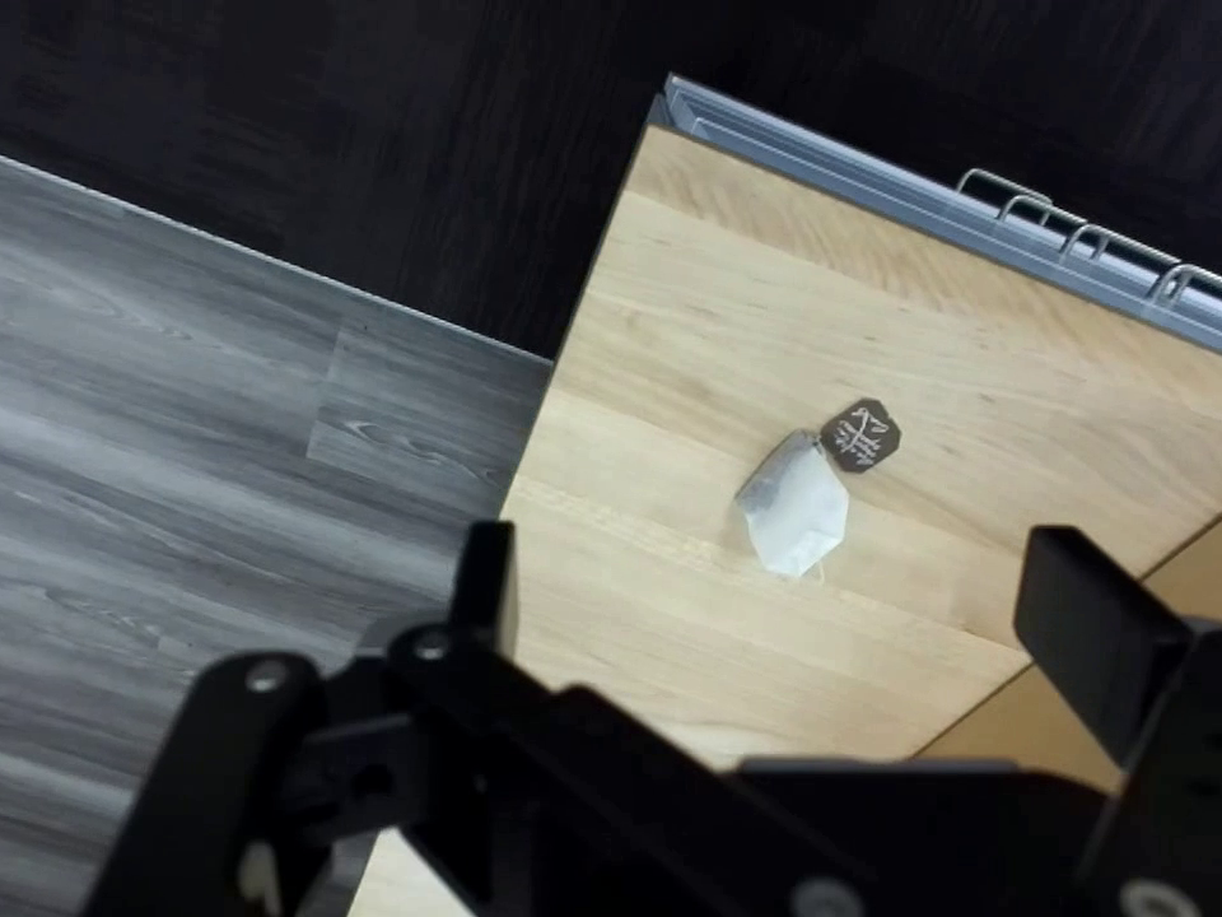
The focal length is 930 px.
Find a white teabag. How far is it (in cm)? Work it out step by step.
Pixel: (791, 498)
Opposite edges: (753, 542), (834, 472)
Apparent span = √((834 - 753)² + (542 - 472)²) = 107 px
Actual span ≈ 4.3 cm
Distance from the camera = focal length · actual span / apparent span = 930 · 4.3 / 107 = 37.4 cm
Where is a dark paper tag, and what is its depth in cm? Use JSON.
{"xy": [859, 434], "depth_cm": 38.5}
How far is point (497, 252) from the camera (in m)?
1.21
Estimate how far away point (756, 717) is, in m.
0.45
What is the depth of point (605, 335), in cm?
37.4
